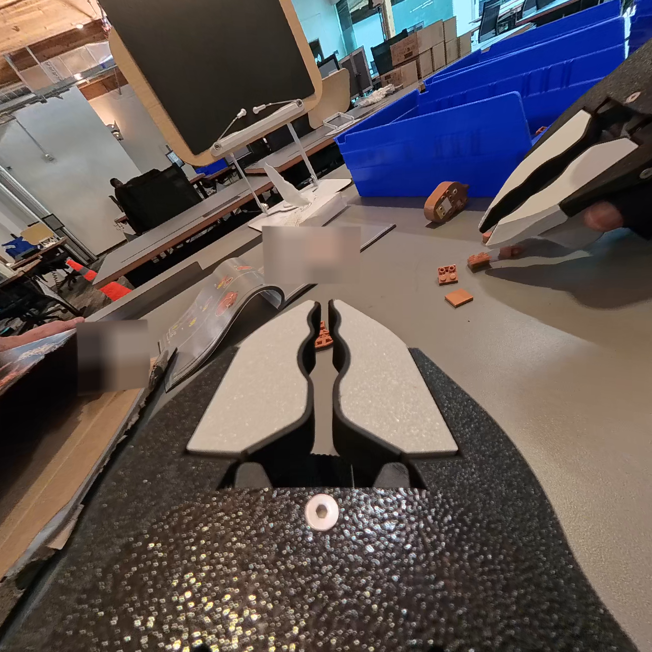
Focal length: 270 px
Report the depth value at the spot at pixel x=609, y=344. In inches, please. Roughly is fine.
=> 6
At what distance from the camera does the spot at pixel x=597, y=371 appear, in inches? Roughly is fine.
=> 6
Please compare the spot at pixel x=589, y=100 and the spot at pixel x=445, y=39 and say which is nearer to the camera.
=> spot at pixel x=589, y=100
the depth at the spot at pixel x=301, y=403, in inches? Roughly is fine.
=> 3
Distance of the spot at pixel x=173, y=167 from the lens, in inches? Roughly is fine.
=> 91
please estimate depth for the spot at pixel x=483, y=12
In inches, please. Roughly is fine.
=> 157
Not the pixel distance, the real one: how far is the spot at pixel x=301, y=403 from the spot at pixel x=609, y=344, in inches? Roughly is fine.
=> 8
